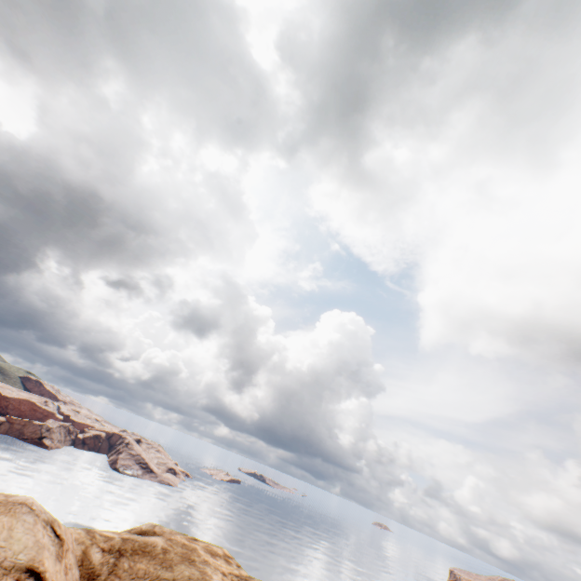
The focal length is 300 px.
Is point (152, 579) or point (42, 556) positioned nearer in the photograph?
point (42, 556)

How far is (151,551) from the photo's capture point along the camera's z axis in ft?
18.3

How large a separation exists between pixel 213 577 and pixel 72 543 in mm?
2566

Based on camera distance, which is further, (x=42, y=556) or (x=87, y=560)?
(x=87, y=560)

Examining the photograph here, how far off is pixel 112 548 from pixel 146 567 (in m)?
0.70

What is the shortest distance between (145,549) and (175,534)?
1418 mm

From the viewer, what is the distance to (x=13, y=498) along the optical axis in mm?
3783

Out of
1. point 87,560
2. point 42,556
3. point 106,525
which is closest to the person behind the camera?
point 42,556

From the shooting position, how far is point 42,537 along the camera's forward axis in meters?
3.52

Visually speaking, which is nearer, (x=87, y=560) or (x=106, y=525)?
(x=87, y=560)

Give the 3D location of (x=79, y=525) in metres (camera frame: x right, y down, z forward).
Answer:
(-49.70, 55.19, 70.85)

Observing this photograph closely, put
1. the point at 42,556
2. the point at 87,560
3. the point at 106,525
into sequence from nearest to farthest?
1. the point at 42,556
2. the point at 87,560
3. the point at 106,525

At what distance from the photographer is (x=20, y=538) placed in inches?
130

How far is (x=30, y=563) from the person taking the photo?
10.2 ft

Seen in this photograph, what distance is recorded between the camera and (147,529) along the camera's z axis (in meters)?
6.99

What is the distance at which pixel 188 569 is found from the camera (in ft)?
17.4

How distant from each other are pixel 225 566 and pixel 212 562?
0.26 metres

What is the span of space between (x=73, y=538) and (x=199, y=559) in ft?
8.60

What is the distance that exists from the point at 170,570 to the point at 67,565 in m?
2.32

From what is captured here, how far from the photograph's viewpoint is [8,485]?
77.0 m

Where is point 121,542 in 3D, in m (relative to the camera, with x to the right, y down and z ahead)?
(-3.12, 4.62, 5.54)

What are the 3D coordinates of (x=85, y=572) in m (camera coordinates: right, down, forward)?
(-3.23, 4.41, 4.73)

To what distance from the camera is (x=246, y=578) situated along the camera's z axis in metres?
5.52
